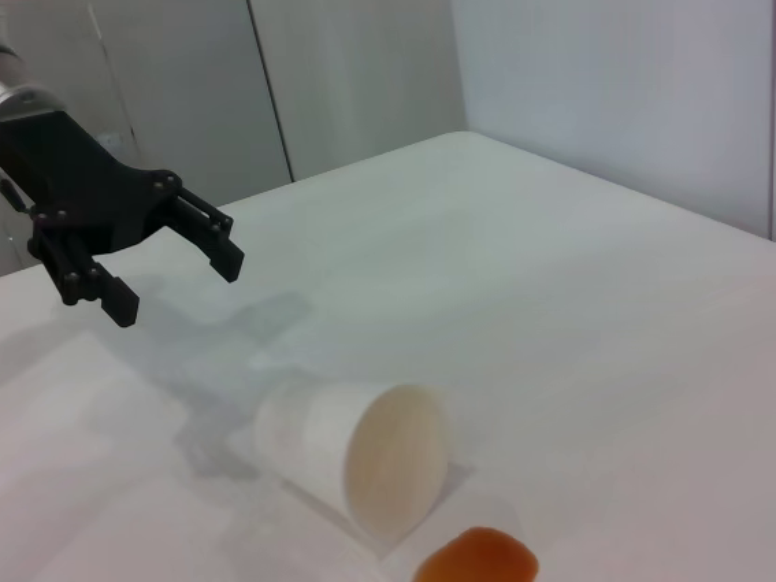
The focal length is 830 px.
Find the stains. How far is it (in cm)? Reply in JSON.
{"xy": [476, 558], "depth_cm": 37.9}
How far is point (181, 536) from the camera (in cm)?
43.8
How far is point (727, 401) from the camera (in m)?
0.47
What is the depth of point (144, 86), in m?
1.70
